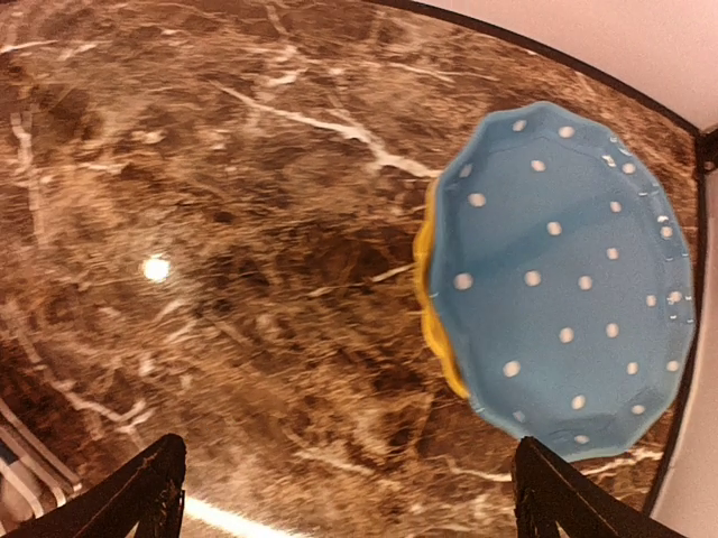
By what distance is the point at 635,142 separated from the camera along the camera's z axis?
24.9 centimetres

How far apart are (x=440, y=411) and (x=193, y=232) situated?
0.194 m

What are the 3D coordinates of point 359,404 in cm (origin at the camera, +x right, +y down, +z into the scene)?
(0.7, 8.0, 22.1)

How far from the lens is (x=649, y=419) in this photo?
15.8 centimetres

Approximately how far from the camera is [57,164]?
0.813 ft

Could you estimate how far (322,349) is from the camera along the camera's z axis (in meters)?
0.226

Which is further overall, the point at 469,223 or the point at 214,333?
the point at 214,333

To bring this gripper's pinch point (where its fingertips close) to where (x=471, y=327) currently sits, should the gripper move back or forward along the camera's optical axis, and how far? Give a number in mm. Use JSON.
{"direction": "forward", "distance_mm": 72}

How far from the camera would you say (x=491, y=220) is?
0.593 ft

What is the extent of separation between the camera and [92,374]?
0.730 ft

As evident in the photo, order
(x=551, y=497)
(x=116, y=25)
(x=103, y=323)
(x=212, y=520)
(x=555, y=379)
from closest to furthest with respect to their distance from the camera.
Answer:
(x=551, y=497) → (x=555, y=379) → (x=212, y=520) → (x=103, y=323) → (x=116, y=25)

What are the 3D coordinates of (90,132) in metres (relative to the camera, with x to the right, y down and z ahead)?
(-0.211, -0.112, 0.251)

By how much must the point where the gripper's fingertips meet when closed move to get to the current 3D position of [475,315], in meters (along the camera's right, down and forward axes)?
(0.057, -0.031, 0.074)

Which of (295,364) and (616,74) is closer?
(295,364)

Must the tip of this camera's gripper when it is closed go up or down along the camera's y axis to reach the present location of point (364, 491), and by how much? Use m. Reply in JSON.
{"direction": "down", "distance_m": 0.086}

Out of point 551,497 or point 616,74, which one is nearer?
point 551,497

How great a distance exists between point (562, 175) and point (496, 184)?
0.045 metres

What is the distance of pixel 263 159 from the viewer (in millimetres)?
245

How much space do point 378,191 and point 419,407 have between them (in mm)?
137

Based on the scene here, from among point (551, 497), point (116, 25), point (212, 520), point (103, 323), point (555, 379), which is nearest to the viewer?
point (551, 497)

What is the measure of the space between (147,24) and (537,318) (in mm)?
385

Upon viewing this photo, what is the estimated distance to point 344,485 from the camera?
0.213 m

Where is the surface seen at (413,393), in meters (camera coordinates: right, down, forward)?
(0.039, 0.075, 0.222)

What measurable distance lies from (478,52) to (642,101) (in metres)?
0.170

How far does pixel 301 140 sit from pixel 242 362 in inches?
5.85

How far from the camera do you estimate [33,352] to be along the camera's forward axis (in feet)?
0.736

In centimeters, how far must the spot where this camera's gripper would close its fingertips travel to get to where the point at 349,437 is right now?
13.4
